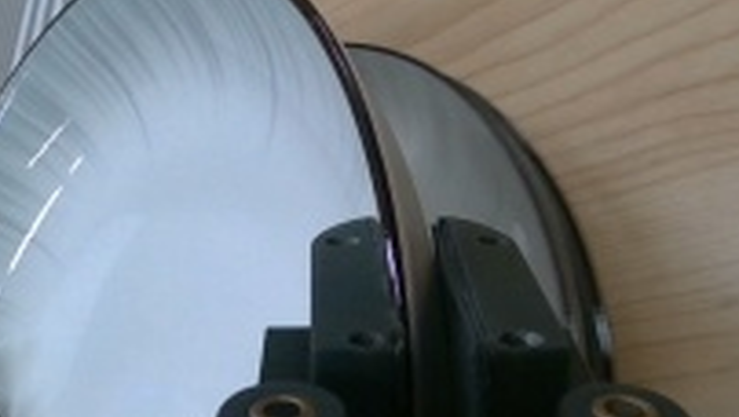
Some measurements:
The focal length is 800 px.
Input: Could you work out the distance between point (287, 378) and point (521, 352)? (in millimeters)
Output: They're about 24 millimeters apart.
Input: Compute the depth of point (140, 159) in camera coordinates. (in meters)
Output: Depth: 0.185 meters.
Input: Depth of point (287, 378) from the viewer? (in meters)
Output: Looks like 0.082 meters.
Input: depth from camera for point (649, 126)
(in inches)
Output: About 6.7 inches.
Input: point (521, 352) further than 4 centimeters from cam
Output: yes
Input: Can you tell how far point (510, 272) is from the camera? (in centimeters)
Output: Around 9.1 centimeters.
